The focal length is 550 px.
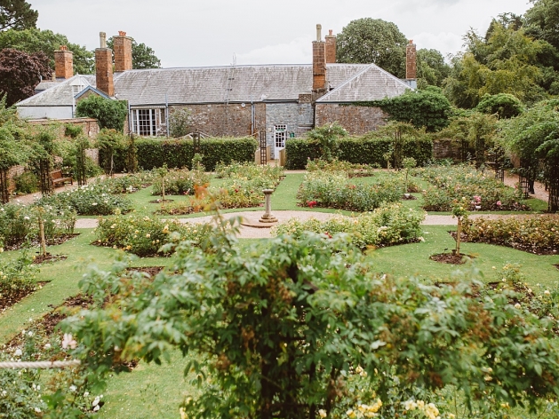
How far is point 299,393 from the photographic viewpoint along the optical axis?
117 inches

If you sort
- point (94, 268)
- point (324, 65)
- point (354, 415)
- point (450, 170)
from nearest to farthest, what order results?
point (94, 268)
point (354, 415)
point (450, 170)
point (324, 65)

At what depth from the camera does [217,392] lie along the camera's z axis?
324 cm

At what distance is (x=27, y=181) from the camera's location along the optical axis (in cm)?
1971

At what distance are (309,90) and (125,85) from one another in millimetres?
11336

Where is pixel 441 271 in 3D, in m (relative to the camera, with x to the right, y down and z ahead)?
(2.68, 1.02, 9.02)

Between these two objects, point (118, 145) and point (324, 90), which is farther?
point (324, 90)

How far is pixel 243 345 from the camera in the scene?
9.03 ft

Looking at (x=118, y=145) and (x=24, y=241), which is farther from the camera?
(x=118, y=145)

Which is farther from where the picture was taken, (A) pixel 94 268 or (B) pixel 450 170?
(B) pixel 450 170

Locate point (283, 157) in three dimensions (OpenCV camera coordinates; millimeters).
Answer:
(189, -2696, 28423)

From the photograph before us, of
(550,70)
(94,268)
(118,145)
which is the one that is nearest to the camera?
(94,268)

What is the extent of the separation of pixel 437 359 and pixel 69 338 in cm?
228

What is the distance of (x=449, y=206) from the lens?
49.9 ft

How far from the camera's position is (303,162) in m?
27.1

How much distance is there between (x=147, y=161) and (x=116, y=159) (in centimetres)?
145

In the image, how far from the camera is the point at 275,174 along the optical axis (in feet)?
71.1

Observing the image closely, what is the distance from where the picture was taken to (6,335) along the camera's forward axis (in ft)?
22.0

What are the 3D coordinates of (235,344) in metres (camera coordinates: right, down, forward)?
(-0.22, 0.68, 2.75)

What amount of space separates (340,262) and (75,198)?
14.1 metres

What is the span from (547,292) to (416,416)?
240 cm

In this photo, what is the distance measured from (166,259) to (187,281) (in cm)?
769

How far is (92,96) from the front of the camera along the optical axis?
94.1 ft
